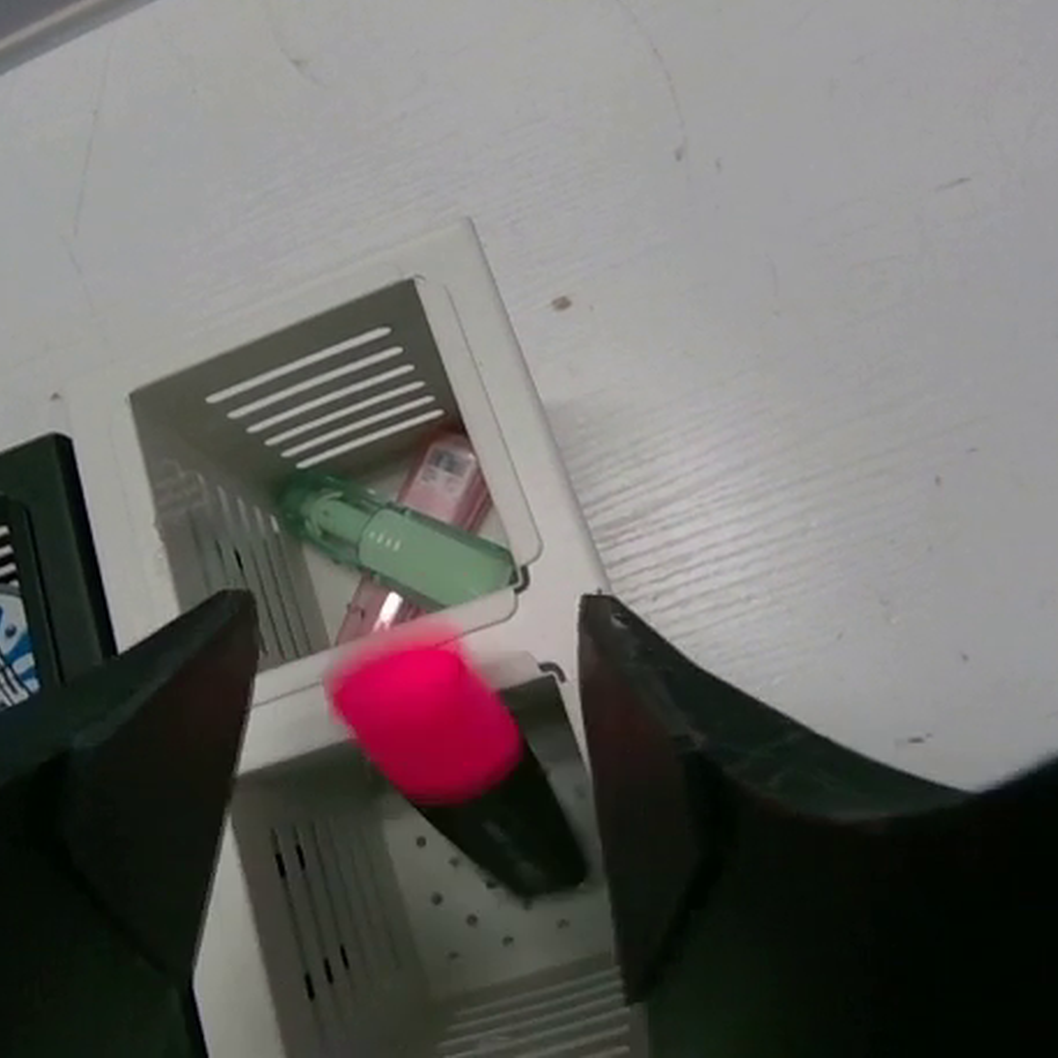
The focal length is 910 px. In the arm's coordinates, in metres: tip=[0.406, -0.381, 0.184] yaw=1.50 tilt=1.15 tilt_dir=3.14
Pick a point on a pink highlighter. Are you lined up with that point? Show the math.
Pink highlighter: pixel (429, 723)
Where the gripper would land if lowered vertically: (449, 641)
Offset right in the image ≈ -0.003 m
Offset up in the image ≈ -0.017 m
Image right, in the arm's axes = (cos(yaw), sin(yaw)) = (cos(1.50), sin(1.50)) = (0.071, 0.997)
Image up, in the arm's axes = (-sin(yaw), cos(yaw)) = (-0.997, 0.071)
Move = offset right · image right + offset up · image up = -0.003 · (0.071, 0.997) + (-0.017) · (-0.997, 0.071) = (0.017, -0.004) m
New position = tip + move = (0.406, -0.381) + (0.017, -0.004) = (0.423, -0.385) m
Distance to move = √(0.017² + (-0.004)²) = 0.017 m
Lined up (within 0.02 m)? 0.017 < 0.02, so yes
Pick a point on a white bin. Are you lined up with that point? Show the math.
White bin: pixel (357, 941)
Where the gripper would land if lowered vertically: (449, 641)
Offset right in the image ≈ -0.034 m
Offset up in the image ≈ -0.069 m
Image right, in the arm's axes = (cos(yaw), sin(yaw)) = (cos(1.50), sin(1.50)) = (0.071, 0.997)
Image up, in the arm's axes = (-sin(yaw), cos(yaw)) = (-0.997, 0.071)
Move = offset right · image right + offset up · image up = -0.034 · (0.071, 0.997) + (-0.069) · (-0.997, 0.071) = (0.066, -0.039) m
New position = tip + move = (0.406, -0.381) + (0.066, -0.039) = (0.472, -0.420) m
Distance to move = √(0.066² + (-0.039)²) = 0.077 m
Lined up (within 0.02 m)? 0.077 ≥ 0.02, so no
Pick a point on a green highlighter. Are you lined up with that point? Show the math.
Green highlighter: pixel (429, 561)
Where the gripper would land if lowered vertically: (449, 641)
Offset right in the image ≈ -0.018 m
Offset up in the image ≈ 0.033 m
Image right, in the arm's axes = (cos(yaw), sin(yaw)) = (cos(1.50), sin(1.50)) = (0.071, 0.997)
Image up, in the arm's axes = (-sin(yaw), cos(yaw)) = (-0.997, 0.071)
Move = offset right · image right + offset up · image up = -0.018 · (0.071, 0.997) + 0.033 · (-0.997, 0.071) = (-0.034, -0.016) m
New position = tip + move = (0.406, -0.381) + (-0.034, -0.016) = (0.372, -0.397) m
Distance to move = √((-0.034)² + (-0.016)²) = 0.038 m
Lined up (within 0.02 m)? 0.038 ≥ 0.02, so no
